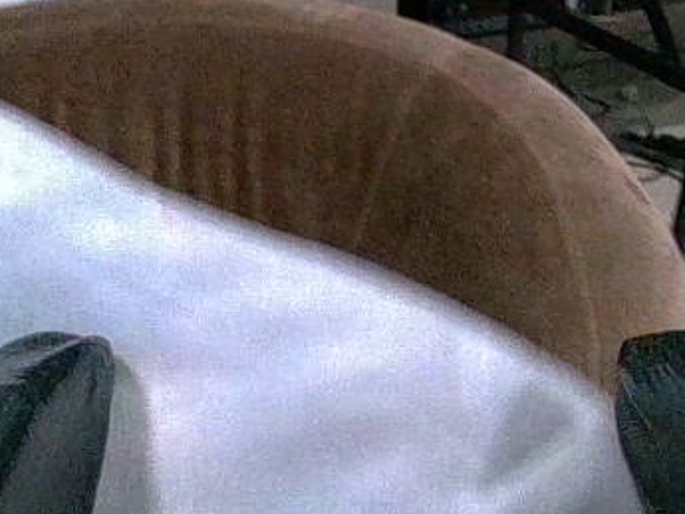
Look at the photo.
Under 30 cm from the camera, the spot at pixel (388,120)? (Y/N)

N

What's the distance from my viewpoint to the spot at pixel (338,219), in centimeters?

66.0

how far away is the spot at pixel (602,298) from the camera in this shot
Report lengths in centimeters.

50.4

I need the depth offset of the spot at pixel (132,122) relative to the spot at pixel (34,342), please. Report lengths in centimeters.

62.2

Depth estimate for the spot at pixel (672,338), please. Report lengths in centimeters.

10.0

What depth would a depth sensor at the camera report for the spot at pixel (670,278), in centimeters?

51.8

